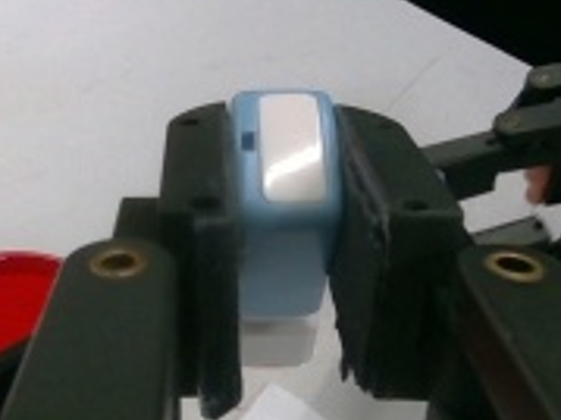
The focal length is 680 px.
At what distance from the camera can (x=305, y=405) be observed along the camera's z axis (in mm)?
230

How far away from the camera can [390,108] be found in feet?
1.26

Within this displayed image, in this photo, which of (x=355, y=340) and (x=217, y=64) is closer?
(x=355, y=340)

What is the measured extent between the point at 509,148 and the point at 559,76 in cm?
3.1

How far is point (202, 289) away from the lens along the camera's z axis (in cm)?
8.5

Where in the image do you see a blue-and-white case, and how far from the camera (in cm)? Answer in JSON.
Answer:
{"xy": [283, 195], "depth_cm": 9.9}

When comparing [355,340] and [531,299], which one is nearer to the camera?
[531,299]

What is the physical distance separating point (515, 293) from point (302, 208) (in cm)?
3.4

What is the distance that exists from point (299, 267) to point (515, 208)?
0.901 feet

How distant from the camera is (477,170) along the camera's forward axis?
0.716 feet

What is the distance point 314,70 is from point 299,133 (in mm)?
292

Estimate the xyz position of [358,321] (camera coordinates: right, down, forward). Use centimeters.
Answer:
(1.1, 1.5, 9.4)

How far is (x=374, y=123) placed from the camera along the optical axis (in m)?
0.11

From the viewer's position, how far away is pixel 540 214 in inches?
14.12

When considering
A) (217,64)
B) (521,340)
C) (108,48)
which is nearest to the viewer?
(521,340)

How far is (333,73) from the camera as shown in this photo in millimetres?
394

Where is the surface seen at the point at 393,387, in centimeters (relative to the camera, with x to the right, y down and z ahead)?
(1.5, 2.4, 9.3)

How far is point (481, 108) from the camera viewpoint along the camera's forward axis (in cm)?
41.7
